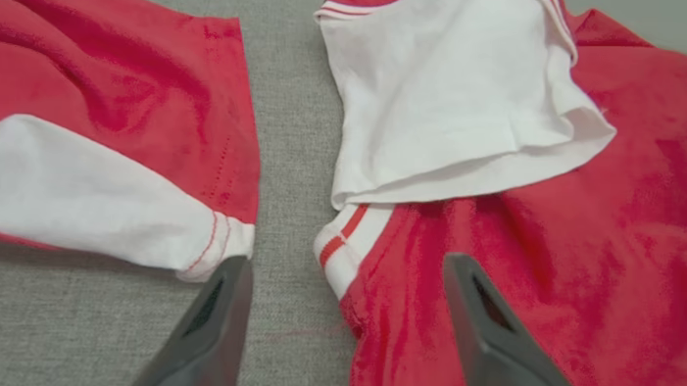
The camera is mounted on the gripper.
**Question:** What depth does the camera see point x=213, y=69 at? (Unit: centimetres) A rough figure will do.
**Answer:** About 22 cm from the camera.

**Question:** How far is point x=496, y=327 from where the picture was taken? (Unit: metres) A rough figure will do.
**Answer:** Somewhere near 0.08 m.

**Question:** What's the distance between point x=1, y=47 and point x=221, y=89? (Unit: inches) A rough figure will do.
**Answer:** Estimated: 3 in.

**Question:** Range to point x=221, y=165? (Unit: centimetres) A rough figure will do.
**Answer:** Approximately 17 cm.

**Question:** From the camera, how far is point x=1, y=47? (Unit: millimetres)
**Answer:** It's about 174 mm away.

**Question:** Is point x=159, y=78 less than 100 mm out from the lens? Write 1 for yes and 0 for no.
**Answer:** 0

